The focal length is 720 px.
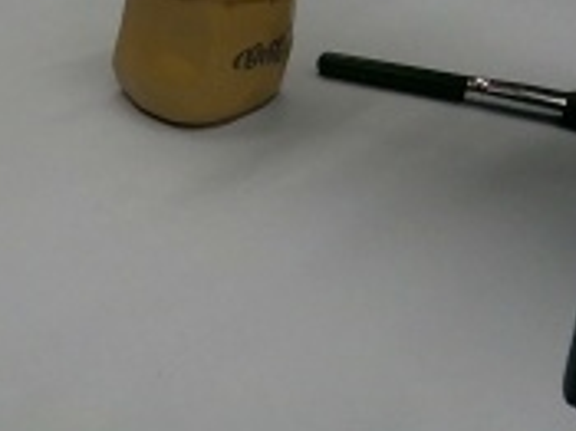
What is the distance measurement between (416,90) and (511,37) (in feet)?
0.381

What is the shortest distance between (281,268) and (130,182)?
7.3 cm

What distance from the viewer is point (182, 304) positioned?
0.232 metres

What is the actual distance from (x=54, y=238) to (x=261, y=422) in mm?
101

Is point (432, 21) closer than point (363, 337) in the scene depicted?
No

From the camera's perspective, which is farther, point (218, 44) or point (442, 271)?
point (218, 44)

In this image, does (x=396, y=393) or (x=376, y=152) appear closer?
(x=396, y=393)

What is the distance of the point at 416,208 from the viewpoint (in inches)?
11.79

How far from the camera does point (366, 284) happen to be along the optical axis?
25.7 cm

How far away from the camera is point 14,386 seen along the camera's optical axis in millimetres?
193

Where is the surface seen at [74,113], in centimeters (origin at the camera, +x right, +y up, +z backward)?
(-9.8, 4.7, -31.7)

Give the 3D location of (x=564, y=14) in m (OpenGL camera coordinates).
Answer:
(0.175, 0.130, -0.508)

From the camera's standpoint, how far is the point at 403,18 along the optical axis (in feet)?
1.535

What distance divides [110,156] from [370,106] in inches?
5.36

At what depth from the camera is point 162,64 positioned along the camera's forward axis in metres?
0.306

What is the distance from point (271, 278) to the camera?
250mm

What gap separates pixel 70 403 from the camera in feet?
0.632

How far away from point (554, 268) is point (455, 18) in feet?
0.798

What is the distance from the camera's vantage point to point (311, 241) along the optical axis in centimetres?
27.1

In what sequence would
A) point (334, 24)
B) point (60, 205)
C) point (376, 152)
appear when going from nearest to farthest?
point (60, 205)
point (376, 152)
point (334, 24)

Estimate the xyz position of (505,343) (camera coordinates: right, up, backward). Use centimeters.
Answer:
(6.8, -4.1, -24.6)

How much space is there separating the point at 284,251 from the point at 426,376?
0.066m

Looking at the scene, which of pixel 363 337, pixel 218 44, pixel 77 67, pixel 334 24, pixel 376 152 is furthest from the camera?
pixel 334 24
